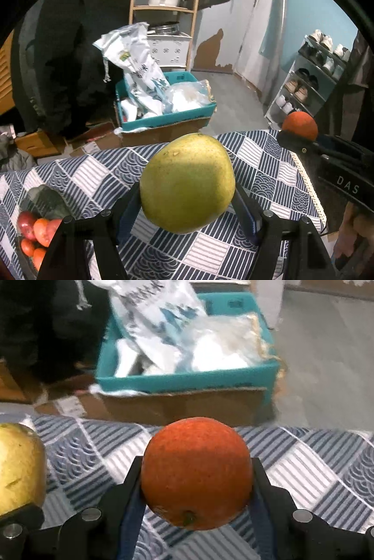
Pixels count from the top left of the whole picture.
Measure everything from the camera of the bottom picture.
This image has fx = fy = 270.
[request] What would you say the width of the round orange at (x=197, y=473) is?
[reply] In reality, the round orange at (x=197, y=473) is 4.1 cm wide.
